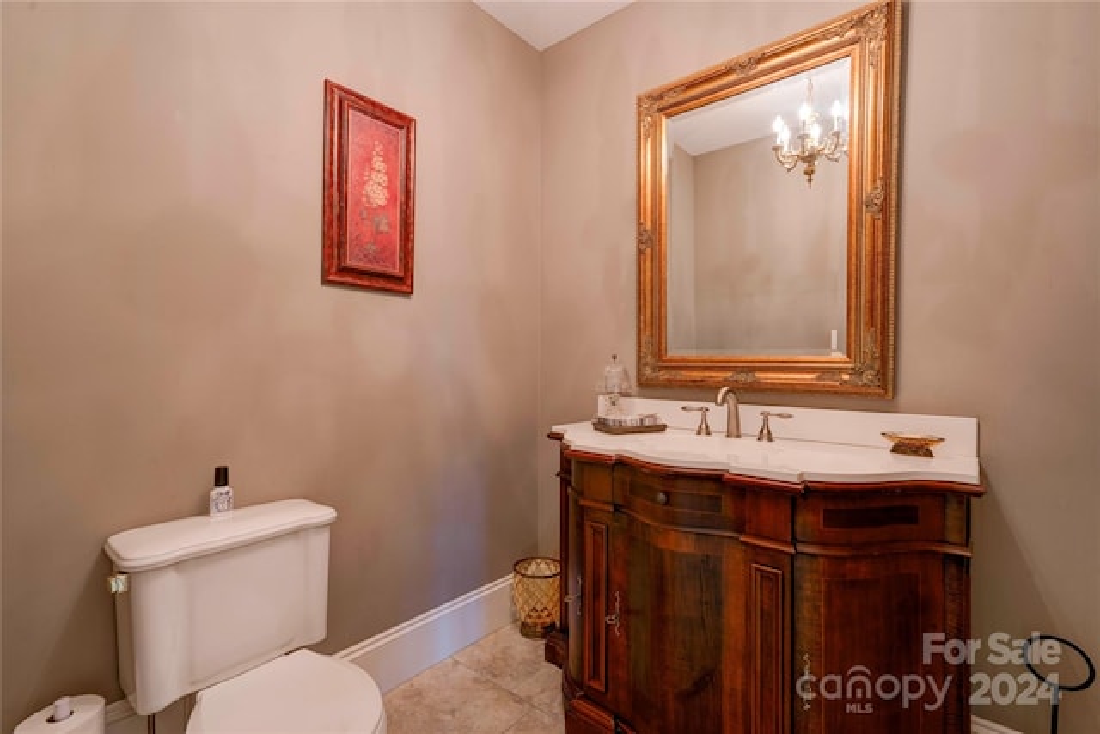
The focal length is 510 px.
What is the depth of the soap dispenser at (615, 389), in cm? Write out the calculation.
Edges: (615, 353), (615, 418)
Real size ≈ 25.6 cm
Size in pixels = 418 − 353 = 65 px
Distance from the camera = focal length × real size / size in pixels = 510 × 25.6 / 65 = 200.9 cm
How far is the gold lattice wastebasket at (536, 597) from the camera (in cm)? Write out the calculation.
Edges: (536, 556), (536, 638)
Real size ≈ 35.3 cm
Size in pixels = 638 − 556 = 82 px
Distance from the camera = focal length × real size / size in pixels = 510 × 35.3 / 82 = 219.5 cm
